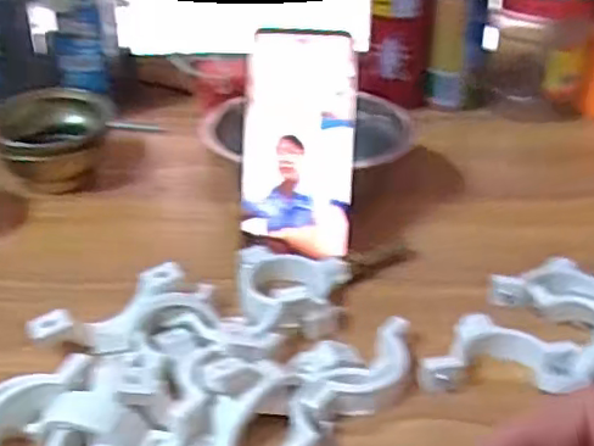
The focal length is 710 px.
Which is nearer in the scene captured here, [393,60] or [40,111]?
[40,111]

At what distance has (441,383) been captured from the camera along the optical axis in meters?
0.389

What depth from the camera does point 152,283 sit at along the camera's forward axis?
43.2 cm

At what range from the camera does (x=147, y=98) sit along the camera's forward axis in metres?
0.804

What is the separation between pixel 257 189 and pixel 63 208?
0.208 m

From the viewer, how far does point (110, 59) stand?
727 mm

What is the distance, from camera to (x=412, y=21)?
71.2 centimetres

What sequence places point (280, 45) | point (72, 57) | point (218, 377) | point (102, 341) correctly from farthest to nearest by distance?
point (72, 57) → point (280, 45) → point (102, 341) → point (218, 377)

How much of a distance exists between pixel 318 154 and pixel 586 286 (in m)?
0.192

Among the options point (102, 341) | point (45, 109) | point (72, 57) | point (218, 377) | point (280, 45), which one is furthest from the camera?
point (72, 57)

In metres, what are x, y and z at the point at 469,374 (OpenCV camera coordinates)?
(0.098, 0.086, 0.401)

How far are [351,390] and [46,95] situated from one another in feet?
1.304

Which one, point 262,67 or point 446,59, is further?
point 446,59

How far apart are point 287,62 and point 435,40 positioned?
0.976 feet

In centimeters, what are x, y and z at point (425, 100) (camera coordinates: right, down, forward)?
(13.7, -13.0, 75.3)

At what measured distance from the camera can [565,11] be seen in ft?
2.316

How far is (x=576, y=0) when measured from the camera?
27.51 inches

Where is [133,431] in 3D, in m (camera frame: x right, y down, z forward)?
(-0.080, 0.102, 0.348)

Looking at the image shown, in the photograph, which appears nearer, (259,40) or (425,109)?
(259,40)

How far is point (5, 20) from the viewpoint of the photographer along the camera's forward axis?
69.6 cm

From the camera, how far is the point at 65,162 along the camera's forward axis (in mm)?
617

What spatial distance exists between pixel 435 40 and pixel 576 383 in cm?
45.0

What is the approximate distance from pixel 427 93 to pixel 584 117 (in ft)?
0.544
